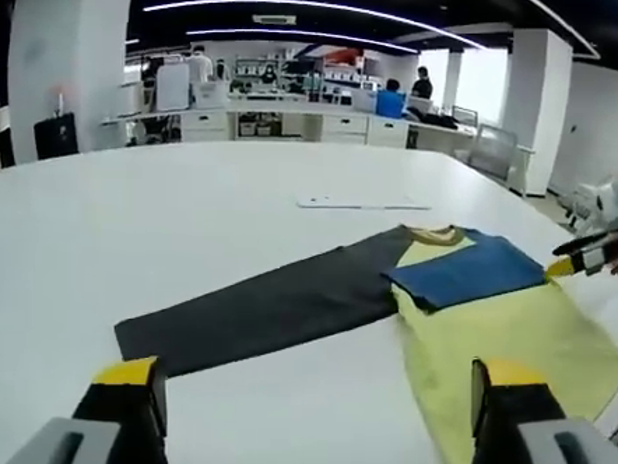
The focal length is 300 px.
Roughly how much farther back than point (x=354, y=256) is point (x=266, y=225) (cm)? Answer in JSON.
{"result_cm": 6.7}
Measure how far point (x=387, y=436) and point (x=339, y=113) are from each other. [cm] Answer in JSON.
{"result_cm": 246.4}
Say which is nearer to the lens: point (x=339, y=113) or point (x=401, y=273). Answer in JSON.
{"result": "point (x=401, y=273)"}
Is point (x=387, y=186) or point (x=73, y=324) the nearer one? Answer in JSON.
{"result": "point (x=73, y=324)"}
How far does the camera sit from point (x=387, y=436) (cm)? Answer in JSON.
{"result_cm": 19.2}
